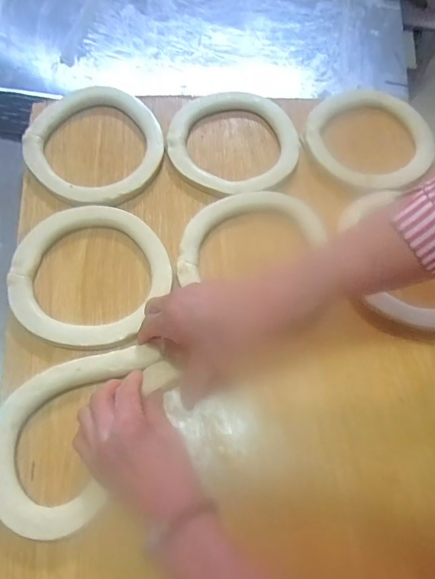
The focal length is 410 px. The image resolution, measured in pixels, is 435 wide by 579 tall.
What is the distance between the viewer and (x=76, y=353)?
0.420 metres

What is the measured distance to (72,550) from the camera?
0.350m

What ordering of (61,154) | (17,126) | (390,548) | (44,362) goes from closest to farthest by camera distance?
(390,548) → (44,362) → (61,154) → (17,126)

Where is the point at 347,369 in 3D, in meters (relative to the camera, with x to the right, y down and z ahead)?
(0.130, 0.081, 0.416)

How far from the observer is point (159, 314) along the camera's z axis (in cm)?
37.3

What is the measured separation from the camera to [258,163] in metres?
0.539

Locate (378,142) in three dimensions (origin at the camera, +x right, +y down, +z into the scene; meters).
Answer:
(0.220, -0.201, 0.567)

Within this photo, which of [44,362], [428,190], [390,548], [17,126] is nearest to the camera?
[428,190]

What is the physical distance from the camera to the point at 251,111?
0.570m

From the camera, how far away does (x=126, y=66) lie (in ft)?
2.214

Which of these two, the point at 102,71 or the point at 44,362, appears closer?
the point at 44,362

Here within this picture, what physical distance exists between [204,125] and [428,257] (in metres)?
0.368

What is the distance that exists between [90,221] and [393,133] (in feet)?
1.386

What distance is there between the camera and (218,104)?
56.5cm

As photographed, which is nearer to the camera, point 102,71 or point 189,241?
point 189,241

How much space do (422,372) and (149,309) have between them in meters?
0.278

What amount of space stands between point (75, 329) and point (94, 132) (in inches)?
10.87

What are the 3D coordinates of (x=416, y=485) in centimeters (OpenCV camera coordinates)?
(17.8, 17.6, 37.3)

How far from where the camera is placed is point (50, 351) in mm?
419

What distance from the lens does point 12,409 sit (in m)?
0.380

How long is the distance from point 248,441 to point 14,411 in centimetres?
21.8

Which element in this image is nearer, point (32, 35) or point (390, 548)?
point (390, 548)

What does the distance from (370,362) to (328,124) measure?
333mm
